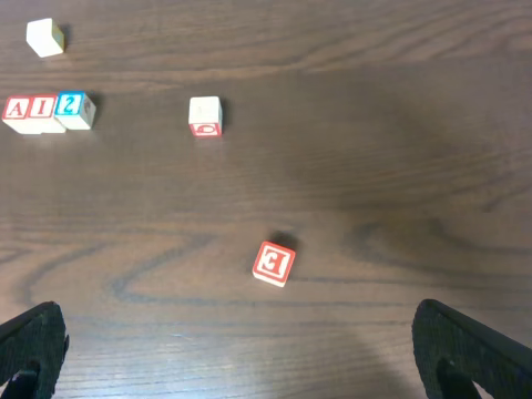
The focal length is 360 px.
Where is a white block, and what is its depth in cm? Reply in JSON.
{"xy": [43, 34], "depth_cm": 42.4}
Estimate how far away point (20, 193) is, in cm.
39.1
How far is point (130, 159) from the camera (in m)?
0.392
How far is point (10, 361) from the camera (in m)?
0.076
